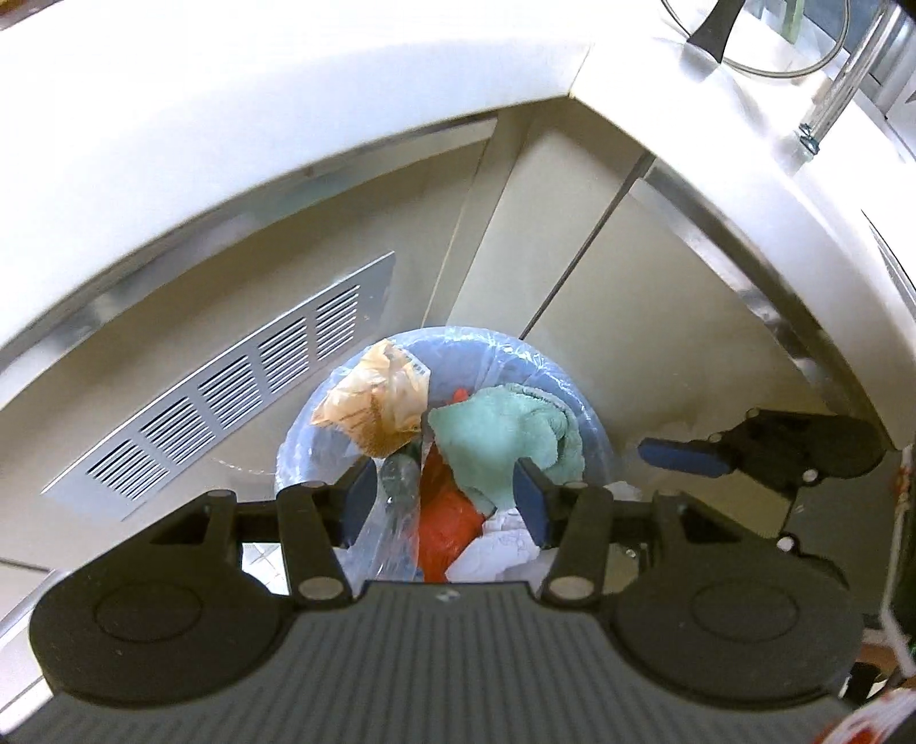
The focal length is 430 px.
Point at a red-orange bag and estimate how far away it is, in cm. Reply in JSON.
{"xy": [447, 526], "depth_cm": 28.2}
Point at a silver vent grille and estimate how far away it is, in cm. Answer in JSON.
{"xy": [228, 394], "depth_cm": 20.5}
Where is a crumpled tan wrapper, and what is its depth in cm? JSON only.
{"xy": [372, 400], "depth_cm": 25.9}
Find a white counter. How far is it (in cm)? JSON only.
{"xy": [285, 115], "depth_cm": 8.9}
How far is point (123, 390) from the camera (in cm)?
13.6
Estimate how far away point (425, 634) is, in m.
0.050
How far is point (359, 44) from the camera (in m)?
0.087
